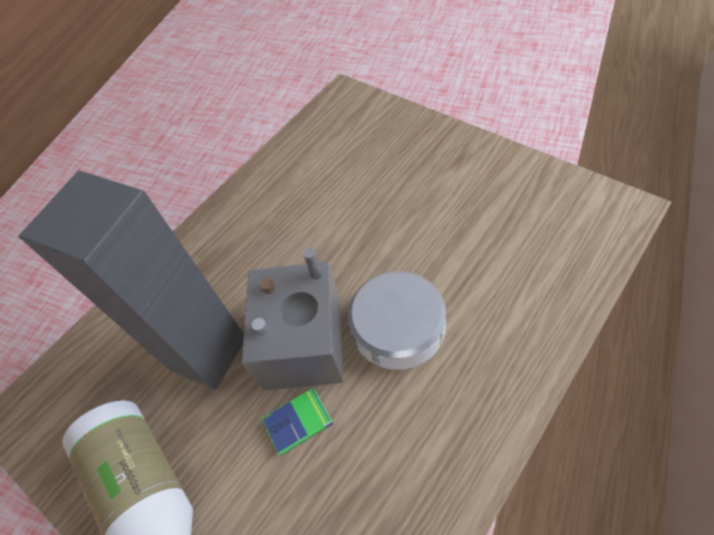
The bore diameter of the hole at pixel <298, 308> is 3.2 cm.
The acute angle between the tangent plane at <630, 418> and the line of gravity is 90 degrees.
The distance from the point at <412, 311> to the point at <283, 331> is 11.1 cm.
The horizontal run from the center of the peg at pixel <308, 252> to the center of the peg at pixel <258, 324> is 6.5 cm.
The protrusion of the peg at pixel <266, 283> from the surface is 0.9 cm.
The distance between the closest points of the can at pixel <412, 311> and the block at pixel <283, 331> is 1.1 cm.
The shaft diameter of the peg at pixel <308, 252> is 1.0 cm.
